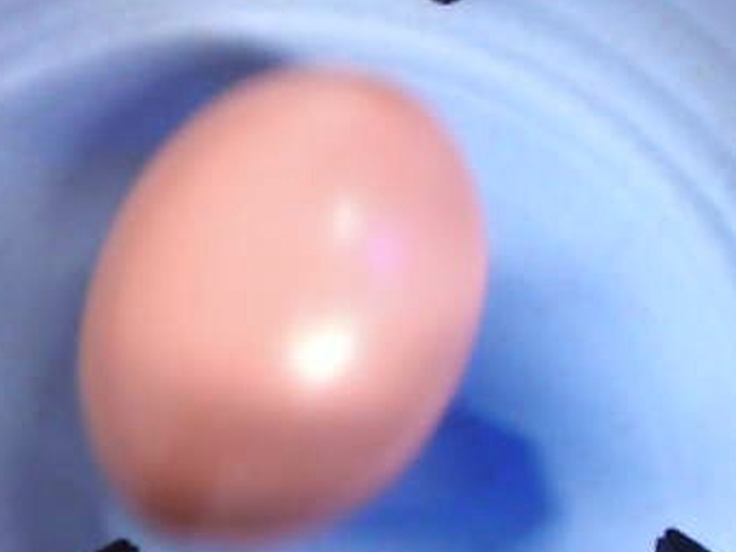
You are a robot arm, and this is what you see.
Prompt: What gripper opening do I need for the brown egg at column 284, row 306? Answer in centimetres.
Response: 6

